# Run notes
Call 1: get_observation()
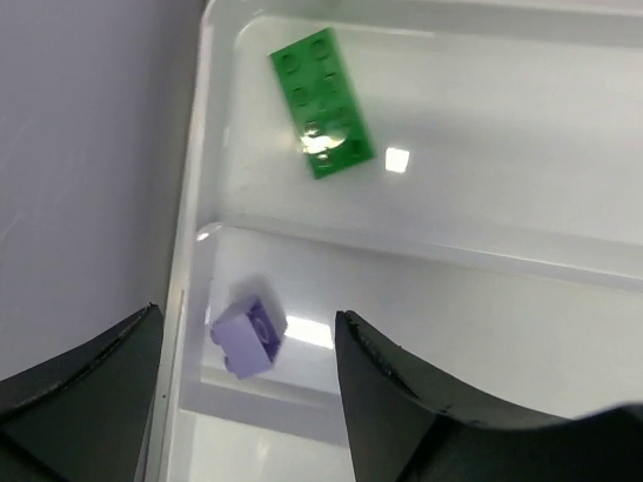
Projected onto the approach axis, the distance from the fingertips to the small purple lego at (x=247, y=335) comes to 3.4 centimetres.
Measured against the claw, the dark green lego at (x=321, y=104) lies right.
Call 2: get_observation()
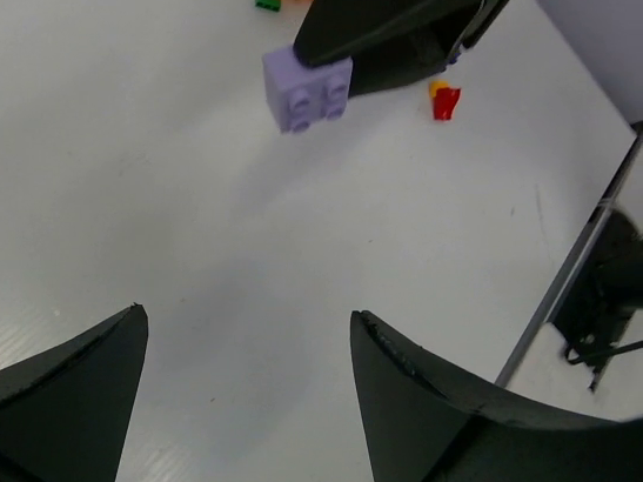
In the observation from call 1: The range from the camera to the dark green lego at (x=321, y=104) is 21.6 centimetres.
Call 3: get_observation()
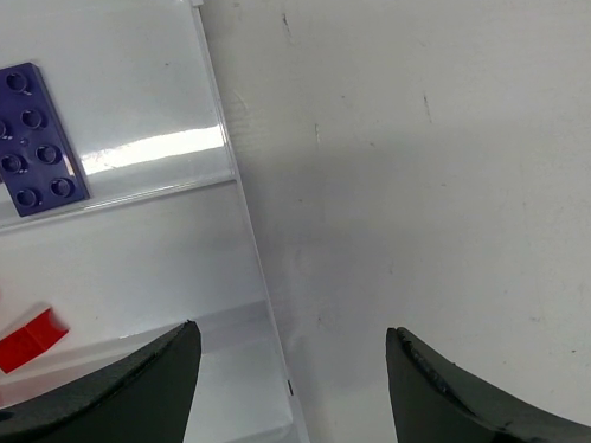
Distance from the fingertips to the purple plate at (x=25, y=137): 16.2 centimetres.
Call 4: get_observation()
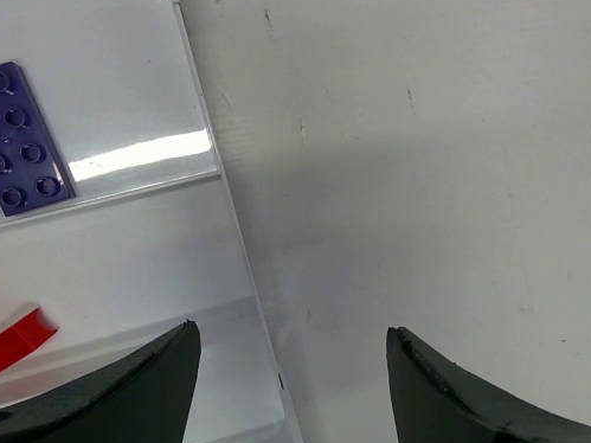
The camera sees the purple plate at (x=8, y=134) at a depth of 21.1 centimetres.
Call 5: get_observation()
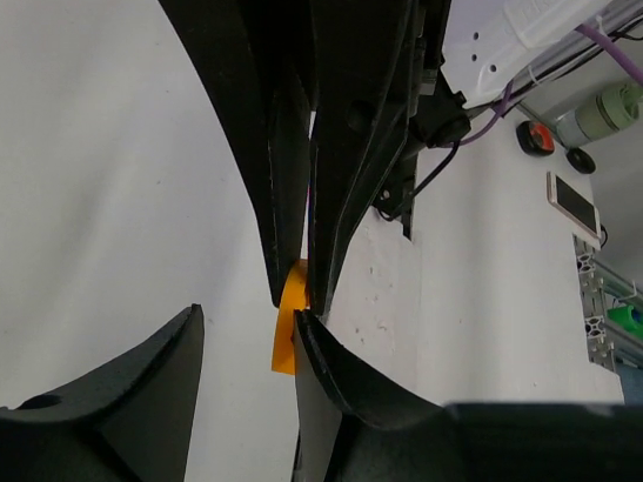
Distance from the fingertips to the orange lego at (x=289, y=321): 1.5 centimetres.
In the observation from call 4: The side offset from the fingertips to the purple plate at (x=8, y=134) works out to 13.4 centimetres to the left.
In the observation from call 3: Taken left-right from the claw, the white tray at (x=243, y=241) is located 3.1 centimetres to the left.
